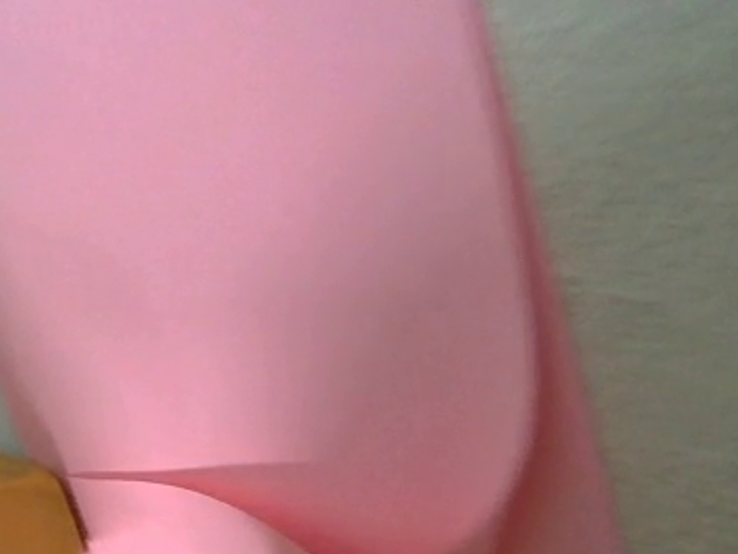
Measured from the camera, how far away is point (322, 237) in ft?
0.233

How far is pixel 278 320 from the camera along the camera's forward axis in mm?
78

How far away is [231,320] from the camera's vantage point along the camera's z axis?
83mm

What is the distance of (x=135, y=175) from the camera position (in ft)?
0.281

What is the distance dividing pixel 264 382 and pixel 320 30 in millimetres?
35

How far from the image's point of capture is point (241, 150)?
7.4 centimetres

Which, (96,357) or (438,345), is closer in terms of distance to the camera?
(438,345)

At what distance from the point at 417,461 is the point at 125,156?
0.044 metres

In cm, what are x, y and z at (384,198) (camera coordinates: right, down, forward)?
(0.1, -0.6, 6.6)

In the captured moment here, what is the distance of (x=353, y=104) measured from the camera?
6.5 cm

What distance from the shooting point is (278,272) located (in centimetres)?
7.6

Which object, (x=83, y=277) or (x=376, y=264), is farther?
(x=83, y=277)

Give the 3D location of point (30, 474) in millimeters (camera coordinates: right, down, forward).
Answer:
(-50, 29, 115)

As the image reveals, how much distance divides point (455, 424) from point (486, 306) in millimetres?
11

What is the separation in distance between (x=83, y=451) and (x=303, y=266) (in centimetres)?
5.9

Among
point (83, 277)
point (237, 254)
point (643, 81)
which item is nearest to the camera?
point (643, 81)

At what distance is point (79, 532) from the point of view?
0.122 metres

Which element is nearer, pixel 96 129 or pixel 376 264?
pixel 376 264

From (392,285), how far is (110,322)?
1.80 inches

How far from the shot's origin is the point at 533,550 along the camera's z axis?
0.217ft

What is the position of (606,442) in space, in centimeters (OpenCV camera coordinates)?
(1.7, 1.2, 5.9)

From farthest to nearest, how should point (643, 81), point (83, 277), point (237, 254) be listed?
point (83, 277) > point (237, 254) > point (643, 81)
